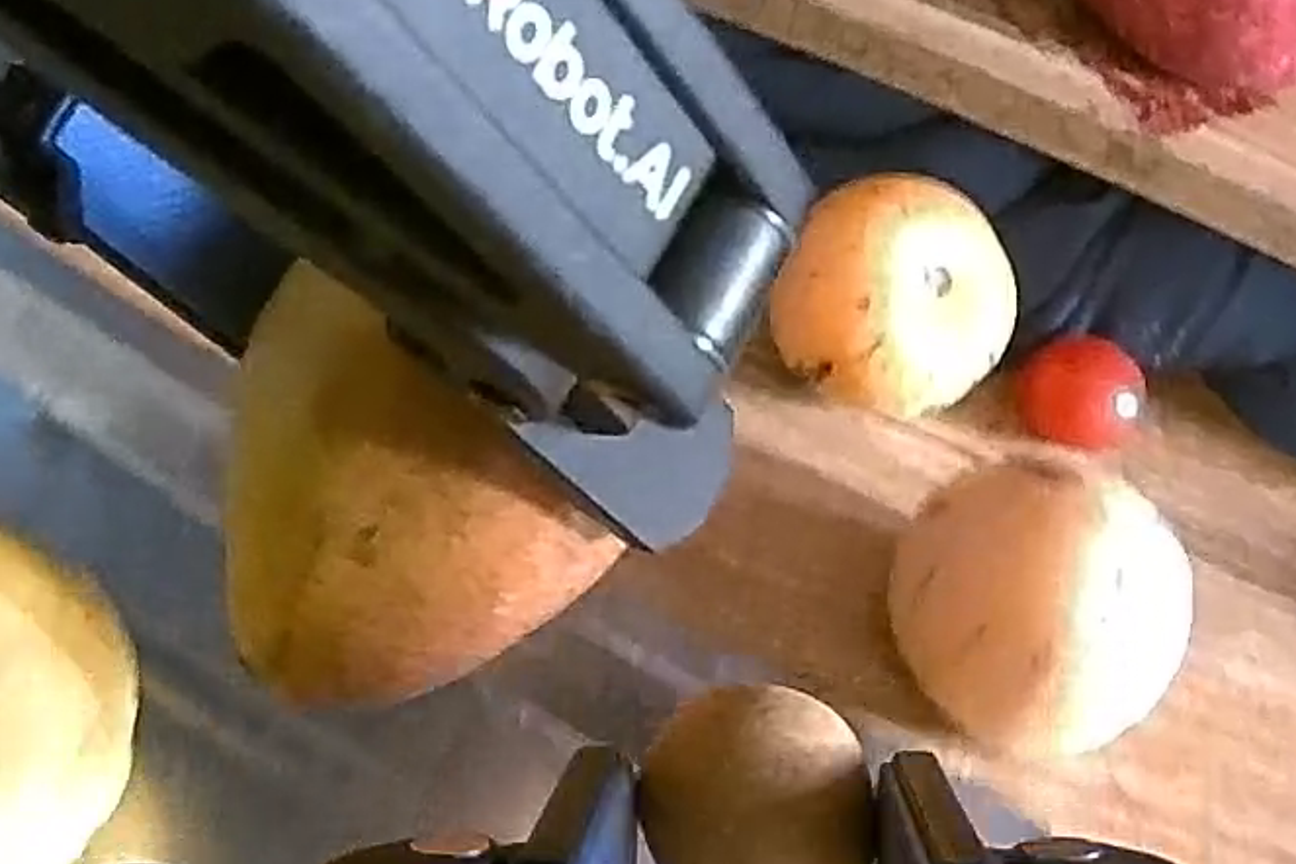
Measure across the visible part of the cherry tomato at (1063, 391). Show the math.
Physical size ≈ 2.6 cm
Edge pixels: (1015, 391), (1144, 391)
Apparent size = 1144 − 1015 = 129 px
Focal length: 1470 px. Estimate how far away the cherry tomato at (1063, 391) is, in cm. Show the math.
Depth = focal length × physical size / apparent size = 1470 × 2.6 / 129 = 29.6 cm
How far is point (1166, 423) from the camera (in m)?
0.313
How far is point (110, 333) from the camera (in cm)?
24.2
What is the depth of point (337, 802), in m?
0.214
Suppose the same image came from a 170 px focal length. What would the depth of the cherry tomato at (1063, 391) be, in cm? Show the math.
Depth = focal length × physical size / apparent size = 170 × 2.6 / 129 = 3.4 cm
